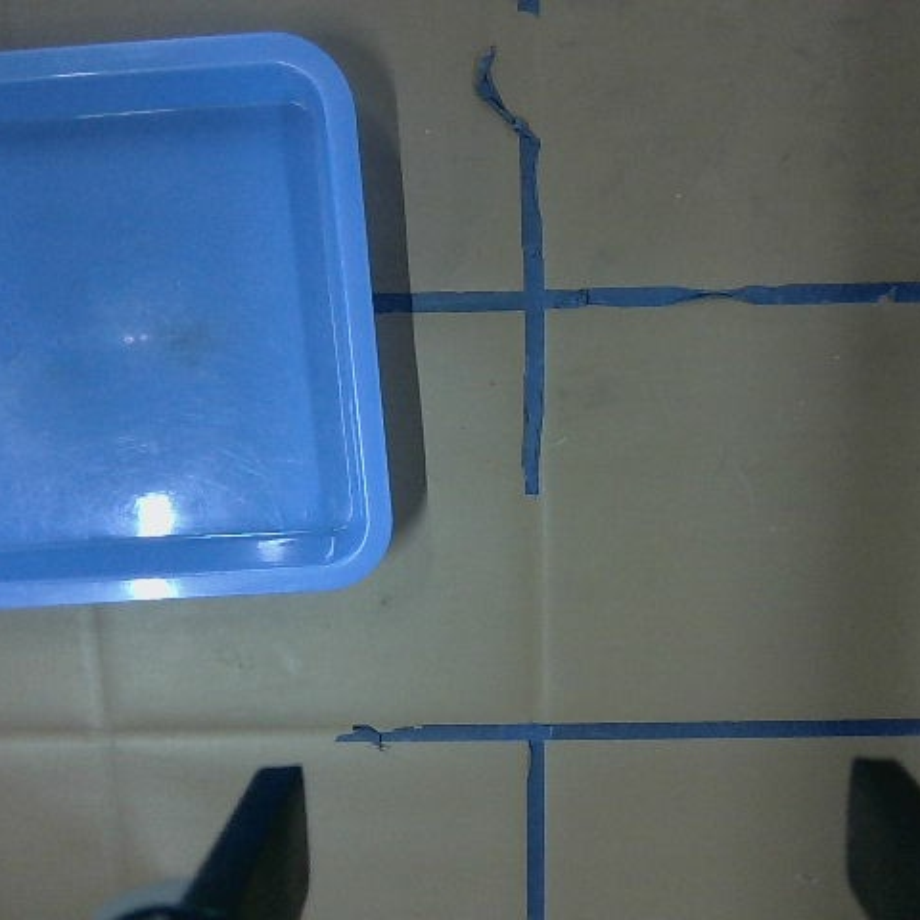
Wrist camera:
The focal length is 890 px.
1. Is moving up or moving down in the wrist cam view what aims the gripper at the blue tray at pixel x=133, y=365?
up
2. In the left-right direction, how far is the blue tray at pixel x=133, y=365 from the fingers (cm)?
20.6 left
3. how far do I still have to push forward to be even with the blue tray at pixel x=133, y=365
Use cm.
31.1
